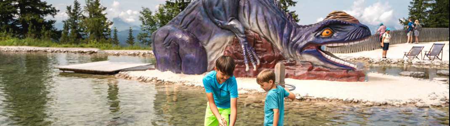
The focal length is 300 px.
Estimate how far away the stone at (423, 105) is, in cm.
588.7
